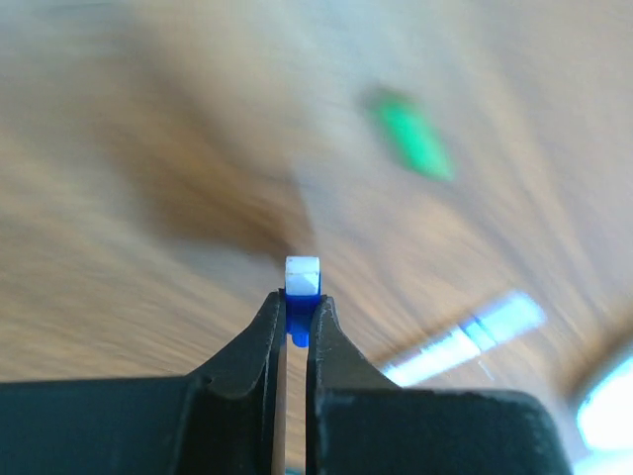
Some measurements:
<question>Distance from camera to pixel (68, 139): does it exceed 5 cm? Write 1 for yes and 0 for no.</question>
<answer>1</answer>
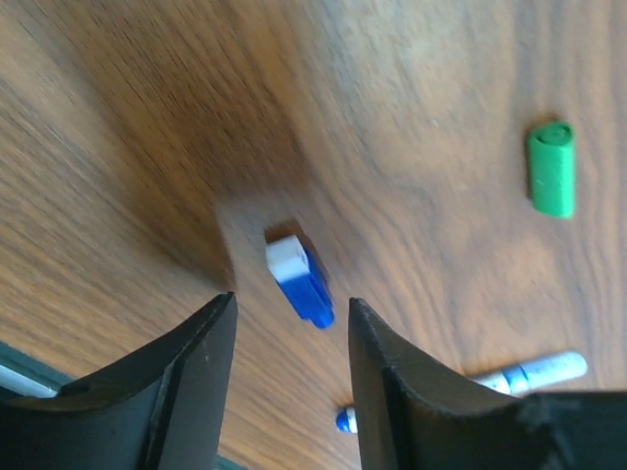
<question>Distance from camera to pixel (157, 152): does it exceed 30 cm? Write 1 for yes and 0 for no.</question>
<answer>0</answer>
